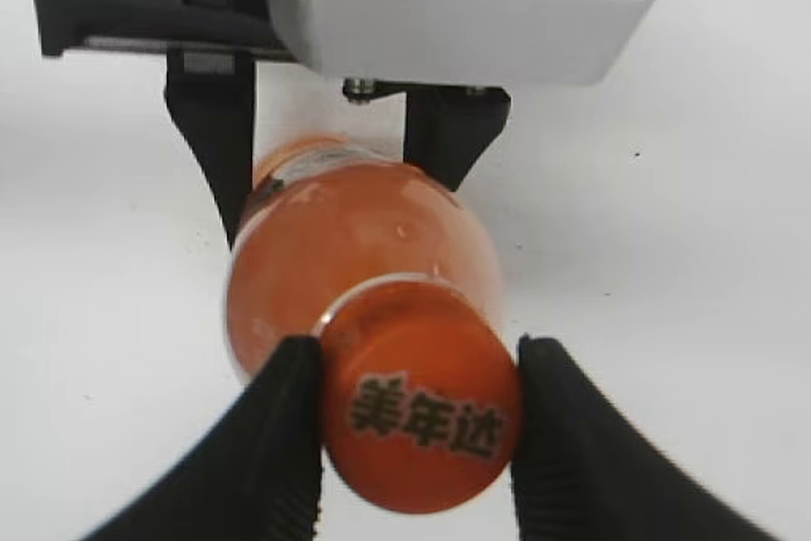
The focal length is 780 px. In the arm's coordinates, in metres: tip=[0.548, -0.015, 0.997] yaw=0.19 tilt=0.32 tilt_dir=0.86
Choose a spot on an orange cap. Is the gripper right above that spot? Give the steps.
Orange cap: at (421, 416)
Spot straight below the gripper: (421, 401)
Error right in the picture ≈ -0.005 m
Error up in the picture ≈ 0.005 m
Picture right, in the arm's axes = (cos(yaw), sin(yaw)) = (cos(0.19), sin(0.19)) = (0.982, 0.189)
Picture up, in the arm's axes = (-sin(yaw), cos(yaw)) = (-0.189, 0.982)
Move = error right × picture right + error up × picture up = -0.005 × (0.982, 0.189) + 0.005 × (-0.189, 0.982) = (-0.006, 0.004) m
Goal = tip + move = (0.548, -0.015) + (-0.006, 0.004) = (0.542, -0.011) m
Distance to move = √((-0.006)² + 0.004²) = 0.007 m
Lined up (within 0.02 m)? 0.007 < 0.02, so yes
